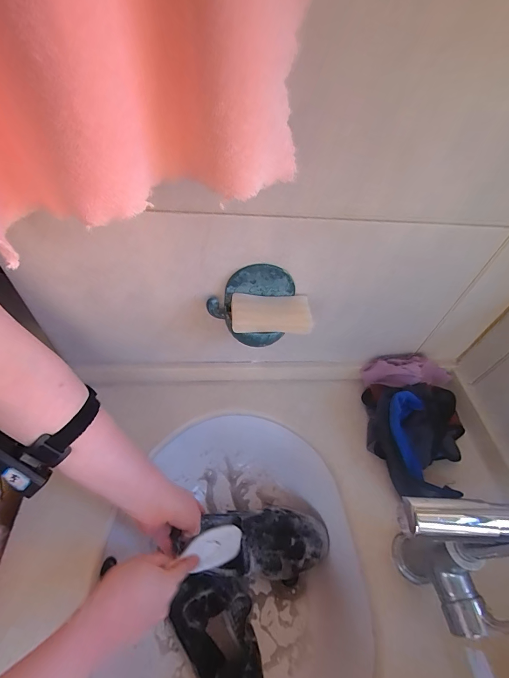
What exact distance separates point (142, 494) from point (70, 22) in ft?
1.36

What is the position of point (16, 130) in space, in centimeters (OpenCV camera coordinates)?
(-13.9, -12.2, 18.7)

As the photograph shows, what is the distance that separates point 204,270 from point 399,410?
340mm

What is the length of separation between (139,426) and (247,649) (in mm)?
360

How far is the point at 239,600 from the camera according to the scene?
0.50m

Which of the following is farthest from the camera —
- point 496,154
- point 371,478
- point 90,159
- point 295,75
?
point 371,478

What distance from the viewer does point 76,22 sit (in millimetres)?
144

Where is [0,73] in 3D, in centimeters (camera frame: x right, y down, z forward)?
(-13.1, -13.8, 16.6)

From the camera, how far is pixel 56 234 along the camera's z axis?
13.44 inches

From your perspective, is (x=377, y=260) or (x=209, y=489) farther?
(x=209, y=489)

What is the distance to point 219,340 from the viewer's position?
1.630ft

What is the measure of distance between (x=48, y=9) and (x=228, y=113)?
8.6cm

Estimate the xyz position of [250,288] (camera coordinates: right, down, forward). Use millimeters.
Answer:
(-5, -65, 415)

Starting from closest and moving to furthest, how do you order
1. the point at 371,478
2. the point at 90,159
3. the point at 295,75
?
1. the point at 90,159
2. the point at 295,75
3. the point at 371,478

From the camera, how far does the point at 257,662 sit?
1.474ft

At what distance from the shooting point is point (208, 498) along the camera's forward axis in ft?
1.90

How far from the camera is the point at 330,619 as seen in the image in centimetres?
50.1

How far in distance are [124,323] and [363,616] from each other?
1.891ft

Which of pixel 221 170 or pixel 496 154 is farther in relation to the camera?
pixel 496 154

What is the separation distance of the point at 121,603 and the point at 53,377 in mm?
229

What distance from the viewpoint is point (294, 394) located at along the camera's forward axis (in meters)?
0.56

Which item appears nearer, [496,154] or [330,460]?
[496,154]

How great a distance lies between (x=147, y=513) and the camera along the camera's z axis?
39.4 centimetres
